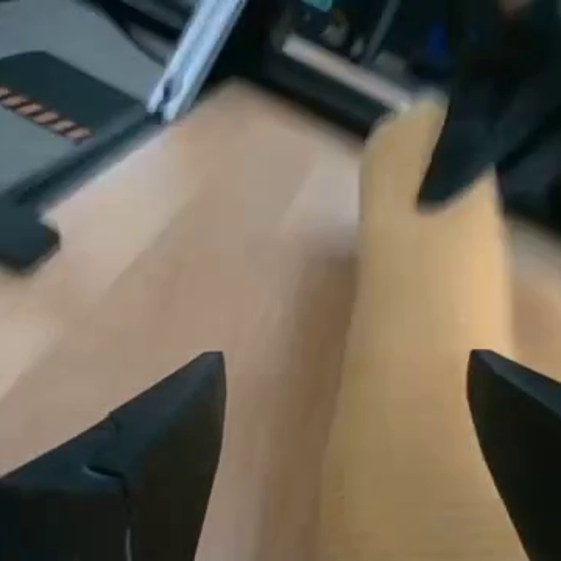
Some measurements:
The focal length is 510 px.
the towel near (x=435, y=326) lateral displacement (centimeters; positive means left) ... -3.4
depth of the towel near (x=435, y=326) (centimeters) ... 16.3
